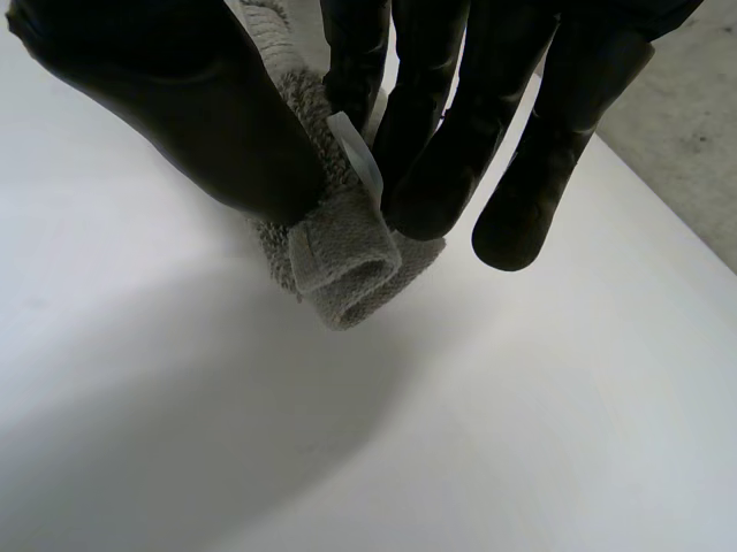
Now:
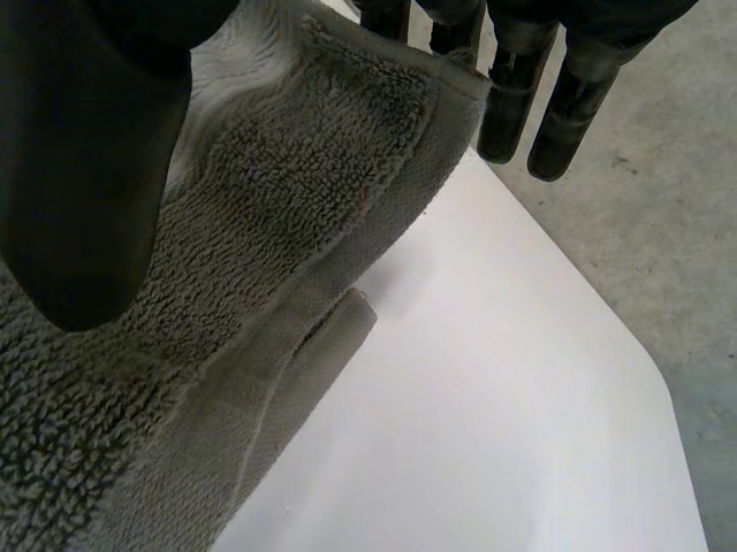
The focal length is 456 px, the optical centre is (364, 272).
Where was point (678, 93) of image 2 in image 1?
out of view
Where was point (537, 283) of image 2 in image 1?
out of view
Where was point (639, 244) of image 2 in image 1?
out of view
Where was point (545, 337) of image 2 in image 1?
out of view
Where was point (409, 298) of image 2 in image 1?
[659, 344]
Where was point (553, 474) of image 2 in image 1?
out of view
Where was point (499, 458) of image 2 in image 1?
out of view
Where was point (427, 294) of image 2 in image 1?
[672, 345]
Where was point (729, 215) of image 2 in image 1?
out of view
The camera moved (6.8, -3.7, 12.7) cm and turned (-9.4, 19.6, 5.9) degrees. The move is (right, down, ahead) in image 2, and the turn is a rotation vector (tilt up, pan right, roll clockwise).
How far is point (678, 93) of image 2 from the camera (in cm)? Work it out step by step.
In image 1: out of view, so can't triangulate
Depth by eye ~ 43.1 cm
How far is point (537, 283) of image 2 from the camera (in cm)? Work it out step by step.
In image 1: out of view, so can't triangulate
Depth by eye ~ 41.0 cm
